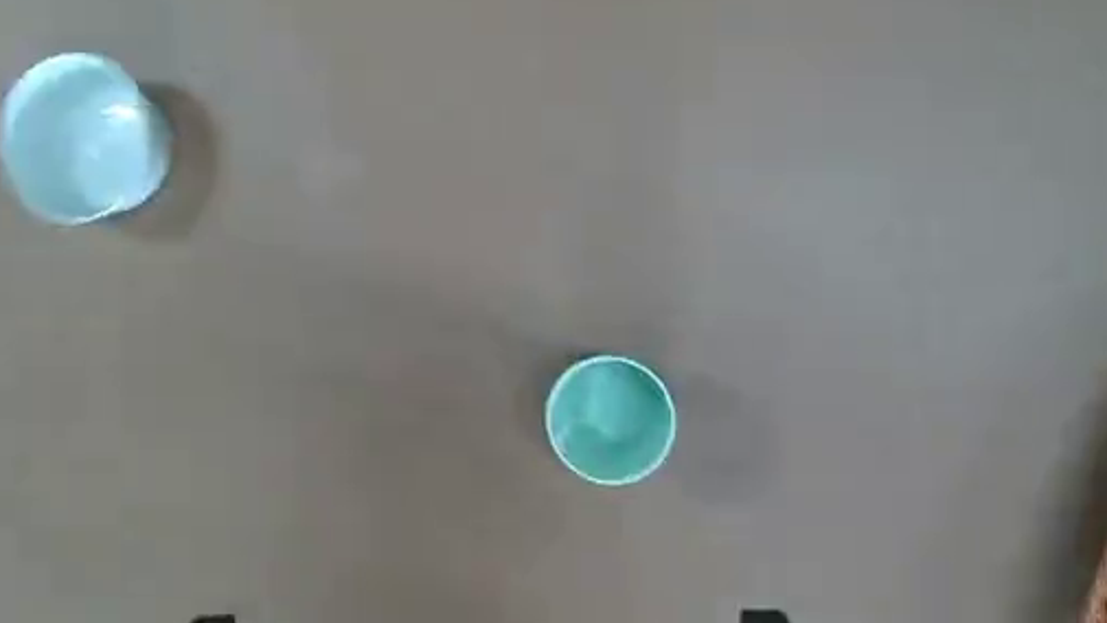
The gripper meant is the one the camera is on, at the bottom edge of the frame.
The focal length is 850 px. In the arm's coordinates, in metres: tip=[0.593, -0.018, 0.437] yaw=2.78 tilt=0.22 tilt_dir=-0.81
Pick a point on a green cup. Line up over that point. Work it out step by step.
Green cup: pixel (612, 415)
Spot straight below the gripper: (657, 389)
Gap right in the picture ≈ -0.030 m
Gap up in the picture ≈ -0.019 m
Picture right, in the arm's axes = (cos(yaw), sin(yaw)) = (cos(2.78), sin(2.78)) = (-0.935, 0.354)
Picture up, in the arm's axes = (-sin(yaw), cos(yaw)) = (-0.354, -0.935)
Move = gap right × picture right + gap up × picture up = -0.030 × (-0.935, 0.354) + (-0.019) × (-0.354, -0.935) = (0.035, 0.007) m
New position = tip + move = (0.593, -0.018) + (0.035, 0.007) = (0.628, -0.011) m
Distance to move = √(0.035² + 0.007²) = 0.036 m
Lined up to begin with (within 0.02 m)? 0.036 ≥ 0.02, so no
